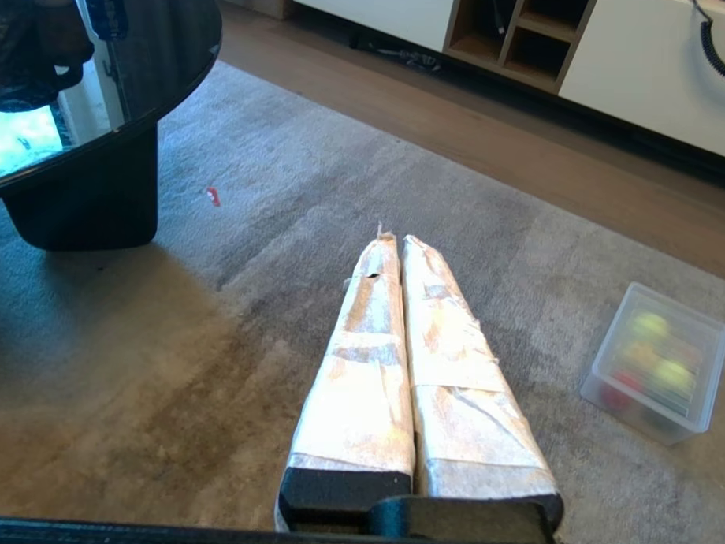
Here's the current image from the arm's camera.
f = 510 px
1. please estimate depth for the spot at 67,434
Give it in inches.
28.2 in
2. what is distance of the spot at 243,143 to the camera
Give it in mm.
1287 mm
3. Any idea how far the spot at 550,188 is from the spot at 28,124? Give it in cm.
115.9 cm
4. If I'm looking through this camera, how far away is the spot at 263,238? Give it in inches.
41.4 in
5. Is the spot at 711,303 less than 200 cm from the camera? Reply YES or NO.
YES
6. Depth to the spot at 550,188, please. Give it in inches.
52.1 in
